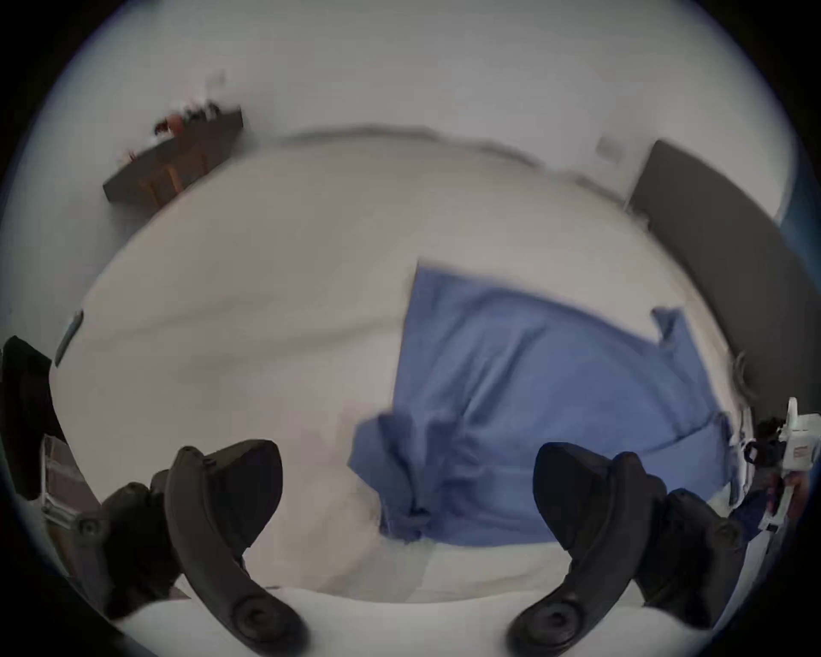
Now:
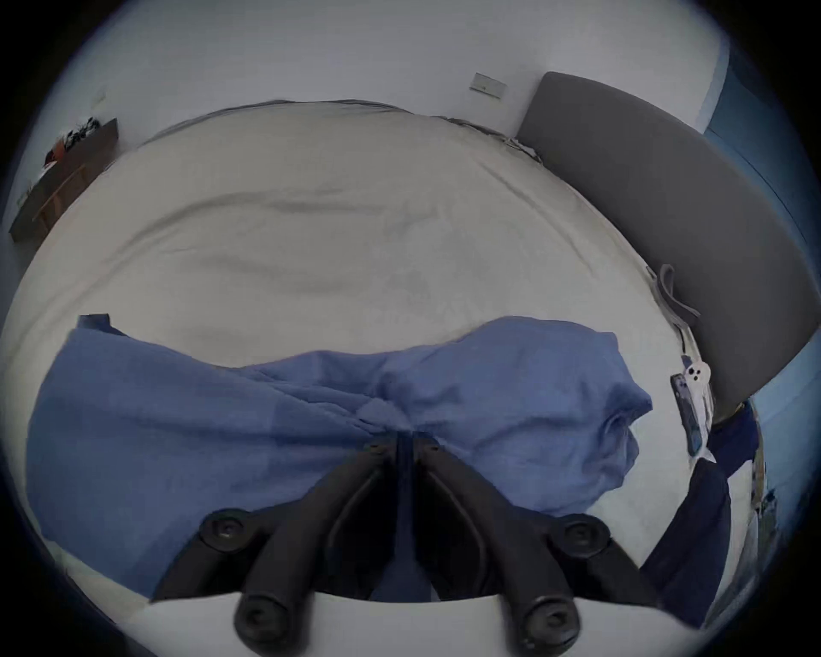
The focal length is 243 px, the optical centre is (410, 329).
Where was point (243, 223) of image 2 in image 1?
[545, 319]
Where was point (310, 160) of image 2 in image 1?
[544, 251]
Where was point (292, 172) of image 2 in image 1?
[543, 266]
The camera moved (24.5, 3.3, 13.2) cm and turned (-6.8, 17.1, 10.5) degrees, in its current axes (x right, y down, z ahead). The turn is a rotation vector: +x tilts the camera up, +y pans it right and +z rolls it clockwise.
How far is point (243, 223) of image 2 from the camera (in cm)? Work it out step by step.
Same point in image 1: (545, 319)
Lens distortion: too large to triangulate
Estimated depth ≈ 19.0 cm
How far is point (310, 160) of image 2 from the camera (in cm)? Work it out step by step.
Same point in image 1: (544, 251)
Lens distortion: too large to triangulate
Estimated depth ≈ 29.4 cm
